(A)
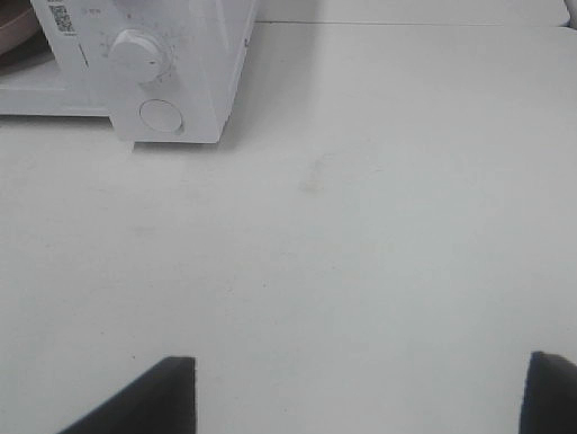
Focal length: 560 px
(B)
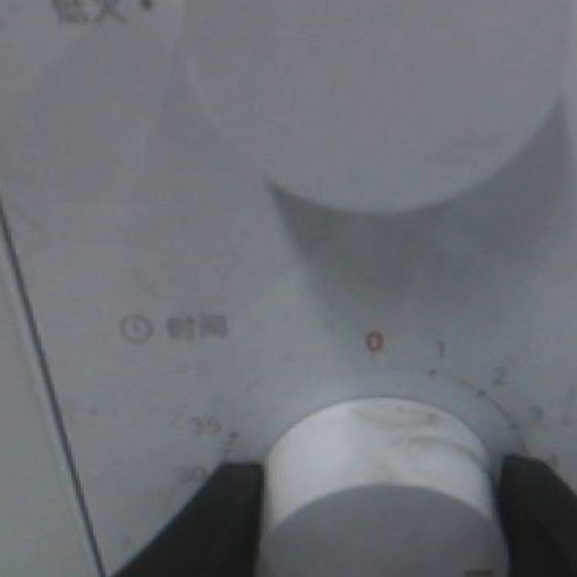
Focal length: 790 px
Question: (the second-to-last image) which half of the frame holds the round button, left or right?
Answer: left

